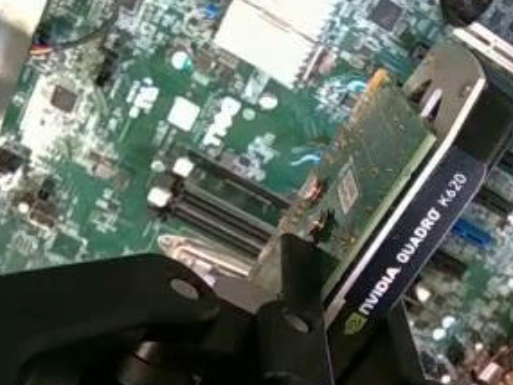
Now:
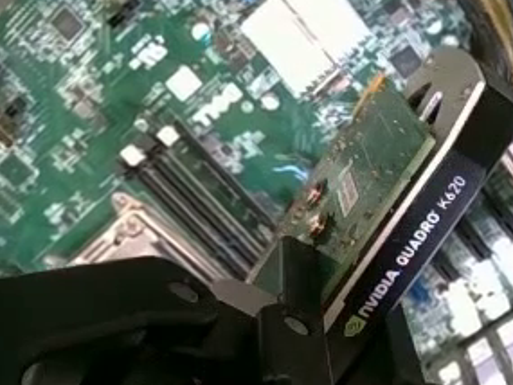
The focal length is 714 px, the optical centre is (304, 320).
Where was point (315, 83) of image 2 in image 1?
[303, 68]
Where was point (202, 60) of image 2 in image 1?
[192, 85]
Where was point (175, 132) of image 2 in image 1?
[189, 162]
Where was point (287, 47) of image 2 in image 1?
[264, 45]
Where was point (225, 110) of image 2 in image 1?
[230, 124]
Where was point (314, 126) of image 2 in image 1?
[318, 110]
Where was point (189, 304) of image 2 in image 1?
on the gripper
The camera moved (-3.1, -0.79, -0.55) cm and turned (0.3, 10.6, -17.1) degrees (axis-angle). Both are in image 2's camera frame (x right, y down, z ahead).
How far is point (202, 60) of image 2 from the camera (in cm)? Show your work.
Same point in image 1: (192, 85)
Lens distortion: small
With the camera's turn undone = (192, 85) rotated by (-0.3, -10.6, 17.1) degrees = (132, 37)
Disparity in x = 132 - 202 = -70 px
Pixels from centre = 132 - 304 = -172 px
Depth = (focal length * move right - pixels from centre * move ahead) / disparity = (714 * (-3.1) - (-172) * (-0.55)) / (-70) = (-2213.4 - 94.6) / (-70) = -2308 / (-70) = 33.0 cm
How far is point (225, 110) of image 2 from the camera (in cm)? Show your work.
Same point in image 1: (230, 124)
Lens distortion: small
With the camera's turn undone = (230, 124) rotated by (-0.3, -10.6, 17.1) degrees = (158, 89)
Disparity in x = 158 - 225 = -67 px
Pixels from centre = 158 - 304 = -146 px
Depth = (focal length * move right - pixels from centre * move ahead) / disparity = (714 * (-3.1) - (-146) * (-0.55)) / (-67) = (-2213.4 - 80.3) / (-67) = -2293.7 / (-67) = 34.2 cm
